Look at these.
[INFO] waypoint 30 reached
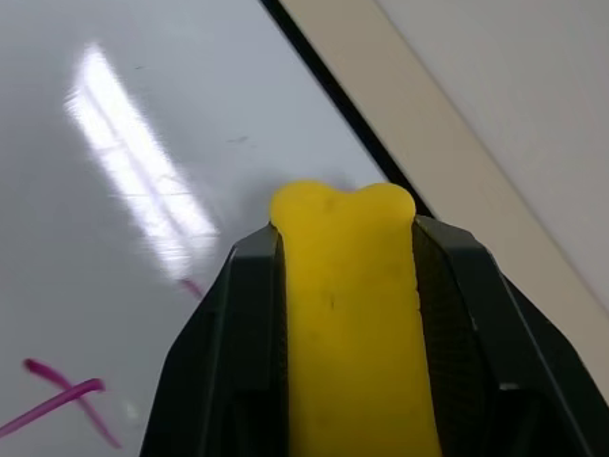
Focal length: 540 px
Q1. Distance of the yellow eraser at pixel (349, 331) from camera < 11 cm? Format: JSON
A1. {"answer": true}

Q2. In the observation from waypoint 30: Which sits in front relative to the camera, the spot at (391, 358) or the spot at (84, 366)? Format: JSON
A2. {"answer": "spot at (391, 358)"}

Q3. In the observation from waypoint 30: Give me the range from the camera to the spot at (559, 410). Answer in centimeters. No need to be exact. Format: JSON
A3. {"answer_cm": 6}

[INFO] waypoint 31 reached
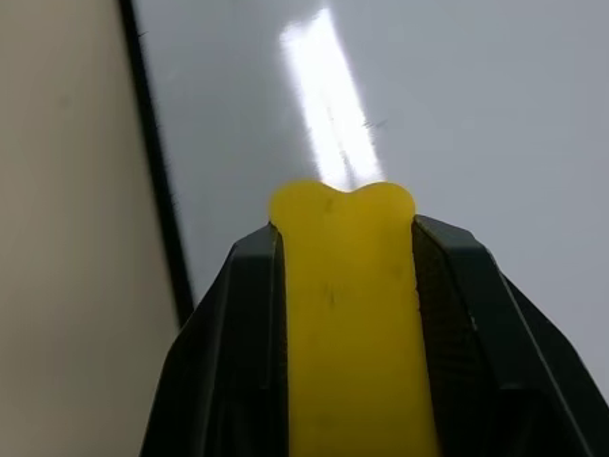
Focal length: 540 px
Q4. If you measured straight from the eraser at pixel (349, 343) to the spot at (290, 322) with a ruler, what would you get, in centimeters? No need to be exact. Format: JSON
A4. {"answer_cm": 1}

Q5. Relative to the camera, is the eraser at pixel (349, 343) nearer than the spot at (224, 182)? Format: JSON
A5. {"answer": true}

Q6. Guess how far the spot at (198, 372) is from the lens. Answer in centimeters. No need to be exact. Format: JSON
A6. {"answer_cm": 6}

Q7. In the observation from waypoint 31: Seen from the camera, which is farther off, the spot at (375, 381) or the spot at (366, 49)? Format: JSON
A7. {"answer": "spot at (366, 49)"}

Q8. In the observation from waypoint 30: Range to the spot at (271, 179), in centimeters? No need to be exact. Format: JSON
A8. {"answer_cm": 12}

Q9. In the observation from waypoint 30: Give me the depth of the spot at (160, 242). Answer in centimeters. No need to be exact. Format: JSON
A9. {"answer_cm": 12}

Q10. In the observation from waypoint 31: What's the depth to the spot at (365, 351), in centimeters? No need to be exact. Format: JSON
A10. {"answer_cm": 9}

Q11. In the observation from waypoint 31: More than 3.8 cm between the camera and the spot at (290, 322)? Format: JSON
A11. {"answer": true}

